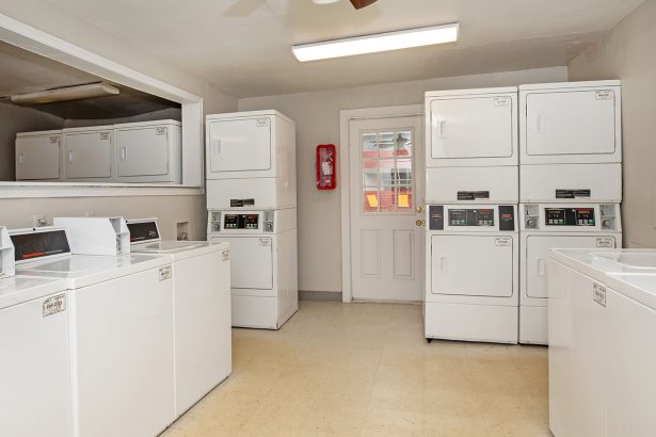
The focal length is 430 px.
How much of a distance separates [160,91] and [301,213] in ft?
7.13

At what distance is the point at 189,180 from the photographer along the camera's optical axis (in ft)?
13.9

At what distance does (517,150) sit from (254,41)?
2260mm

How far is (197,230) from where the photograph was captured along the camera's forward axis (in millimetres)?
4347

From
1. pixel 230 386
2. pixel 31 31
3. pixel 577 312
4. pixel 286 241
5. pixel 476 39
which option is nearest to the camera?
pixel 577 312

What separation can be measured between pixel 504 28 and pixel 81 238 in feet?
10.6

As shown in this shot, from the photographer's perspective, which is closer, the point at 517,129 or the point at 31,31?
the point at 31,31

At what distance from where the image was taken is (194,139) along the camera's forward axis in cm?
422

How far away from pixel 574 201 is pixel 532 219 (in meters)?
0.31

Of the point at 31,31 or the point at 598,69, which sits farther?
the point at 598,69

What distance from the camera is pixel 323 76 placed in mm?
4394

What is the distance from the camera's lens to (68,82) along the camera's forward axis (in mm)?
4207

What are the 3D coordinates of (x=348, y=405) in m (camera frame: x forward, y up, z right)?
(2.66, -1.10, 0.11)

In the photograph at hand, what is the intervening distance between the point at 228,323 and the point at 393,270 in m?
2.48

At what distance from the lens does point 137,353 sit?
203 cm

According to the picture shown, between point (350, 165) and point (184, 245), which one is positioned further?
point (350, 165)

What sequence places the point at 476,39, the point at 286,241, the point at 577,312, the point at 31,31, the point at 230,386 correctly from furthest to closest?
the point at 286,241 > the point at 476,39 > the point at 230,386 > the point at 31,31 > the point at 577,312

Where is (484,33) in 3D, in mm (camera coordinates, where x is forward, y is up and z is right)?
(3357, 1428, 1199)

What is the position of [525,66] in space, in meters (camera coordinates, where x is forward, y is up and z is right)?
(4.31, 1.49, 1.92)

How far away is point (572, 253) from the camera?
2.16 m

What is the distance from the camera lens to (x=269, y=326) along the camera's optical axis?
13.4 feet

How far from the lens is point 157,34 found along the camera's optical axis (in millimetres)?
3045

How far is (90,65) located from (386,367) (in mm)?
2987
